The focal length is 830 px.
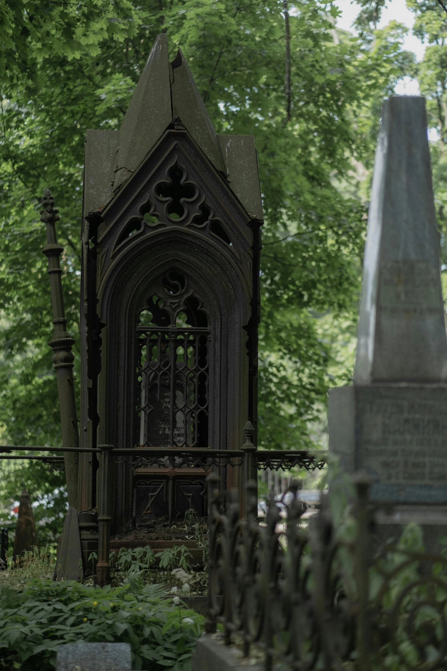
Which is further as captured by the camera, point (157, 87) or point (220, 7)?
point (220, 7)

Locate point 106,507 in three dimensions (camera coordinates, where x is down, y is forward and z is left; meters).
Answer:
(1.62, 7.86, 1.11)

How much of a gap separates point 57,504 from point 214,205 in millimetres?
7684

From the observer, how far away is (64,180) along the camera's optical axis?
15.1 metres

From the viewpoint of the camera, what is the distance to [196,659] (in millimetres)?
4457

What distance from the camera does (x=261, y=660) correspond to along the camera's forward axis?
3.87 m

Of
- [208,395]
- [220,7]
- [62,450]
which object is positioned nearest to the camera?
[62,450]

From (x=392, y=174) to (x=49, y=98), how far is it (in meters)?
11.6

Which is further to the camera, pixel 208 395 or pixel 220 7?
pixel 220 7

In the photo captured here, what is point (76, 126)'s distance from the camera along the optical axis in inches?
586

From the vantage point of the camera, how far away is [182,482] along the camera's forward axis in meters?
9.23

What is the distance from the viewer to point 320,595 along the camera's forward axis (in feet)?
10.8

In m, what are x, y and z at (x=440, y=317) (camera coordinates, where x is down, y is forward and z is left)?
(-0.10, 4.71, -1.23)

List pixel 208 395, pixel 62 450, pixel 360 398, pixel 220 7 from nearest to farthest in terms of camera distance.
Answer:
pixel 360 398
pixel 62 450
pixel 208 395
pixel 220 7

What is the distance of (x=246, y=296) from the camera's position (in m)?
9.16

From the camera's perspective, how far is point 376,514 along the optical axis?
436 cm

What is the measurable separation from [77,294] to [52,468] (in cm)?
619

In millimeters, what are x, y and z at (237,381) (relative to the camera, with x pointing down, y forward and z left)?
(506, 9078, -156)

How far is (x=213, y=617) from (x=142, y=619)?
123 centimetres

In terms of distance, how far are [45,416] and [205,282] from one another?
21.1ft

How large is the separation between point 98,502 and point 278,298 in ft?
25.6

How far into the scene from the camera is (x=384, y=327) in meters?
4.65

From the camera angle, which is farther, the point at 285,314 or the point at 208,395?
the point at 285,314
